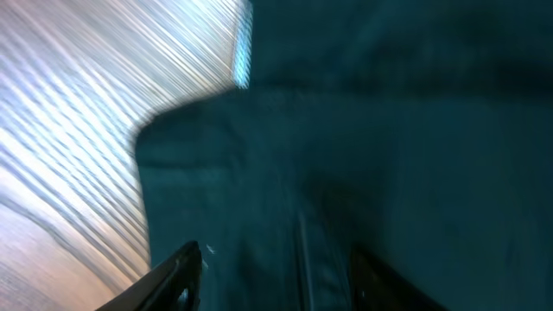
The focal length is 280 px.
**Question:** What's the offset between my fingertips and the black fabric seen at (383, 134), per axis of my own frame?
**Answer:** 7.0 cm right / 0.4 cm up / 10.0 cm forward

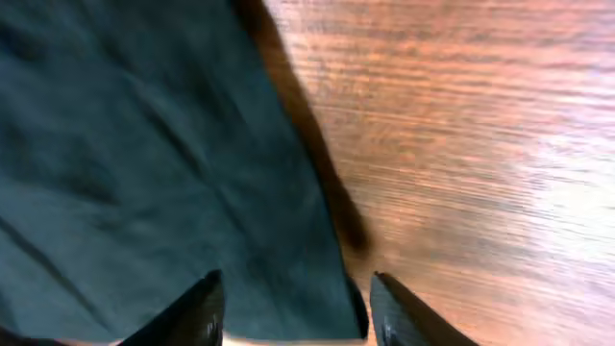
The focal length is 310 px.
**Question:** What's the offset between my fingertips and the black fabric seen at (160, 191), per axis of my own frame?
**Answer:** 4.8 cm left / 2.2 cm up / 1.9 cm forward

